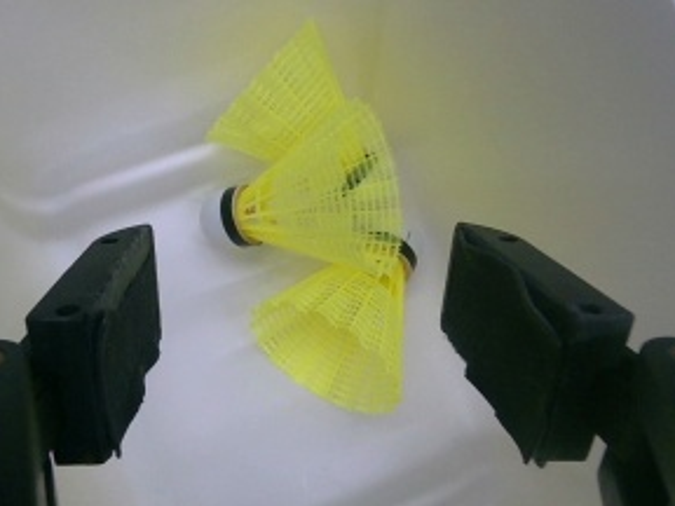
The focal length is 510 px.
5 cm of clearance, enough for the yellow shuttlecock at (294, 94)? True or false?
True
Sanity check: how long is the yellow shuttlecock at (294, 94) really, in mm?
50 mm
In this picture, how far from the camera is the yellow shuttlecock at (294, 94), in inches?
7.7 in
